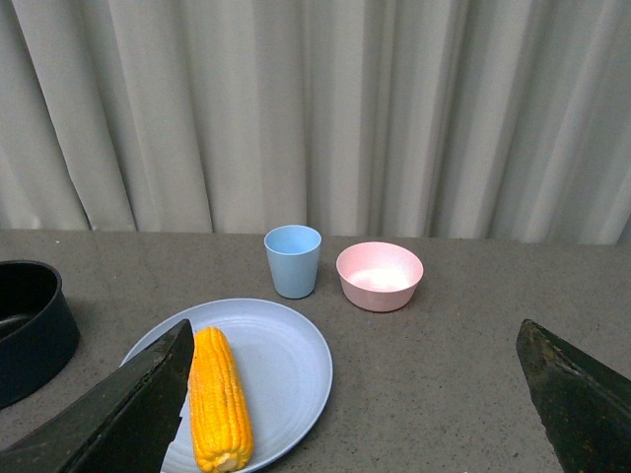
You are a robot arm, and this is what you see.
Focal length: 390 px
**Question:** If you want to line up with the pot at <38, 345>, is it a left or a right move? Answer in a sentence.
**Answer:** The lateral correction needed for the pot at <38, 345> is to the left.

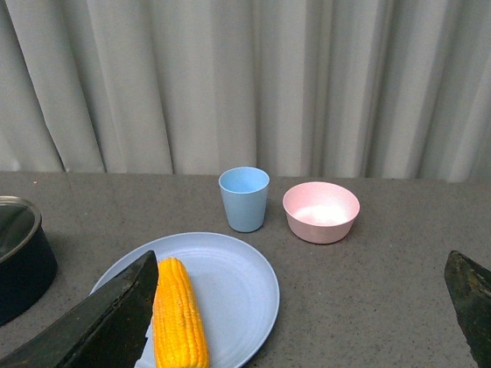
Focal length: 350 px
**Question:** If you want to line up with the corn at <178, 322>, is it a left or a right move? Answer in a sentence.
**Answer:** The lateral correction needed for the corn at <178, 322> is to the left.

